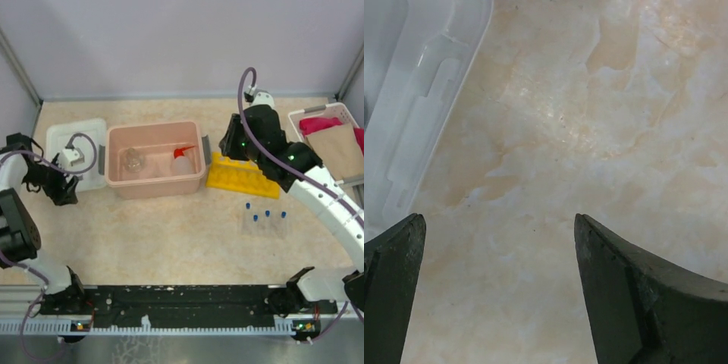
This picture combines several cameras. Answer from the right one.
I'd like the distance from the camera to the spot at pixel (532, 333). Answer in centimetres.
26 cm

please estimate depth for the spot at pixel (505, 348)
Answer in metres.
0.26 m

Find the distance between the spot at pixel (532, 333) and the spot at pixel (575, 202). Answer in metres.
0.11 m

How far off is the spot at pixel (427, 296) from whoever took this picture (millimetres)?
228 mm

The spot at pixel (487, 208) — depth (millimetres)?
217 mm

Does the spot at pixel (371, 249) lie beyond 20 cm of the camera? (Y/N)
N

